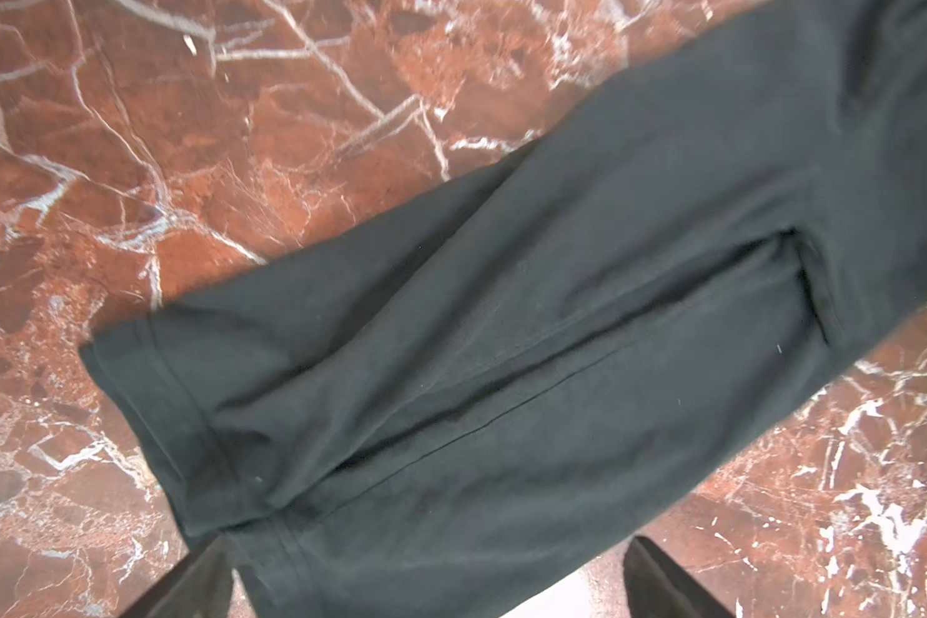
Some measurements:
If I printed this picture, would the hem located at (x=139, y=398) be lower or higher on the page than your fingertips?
higher
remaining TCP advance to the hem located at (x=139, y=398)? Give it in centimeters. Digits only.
11.7
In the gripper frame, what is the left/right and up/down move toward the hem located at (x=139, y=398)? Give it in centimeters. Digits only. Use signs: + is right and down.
-14.8, 4.1
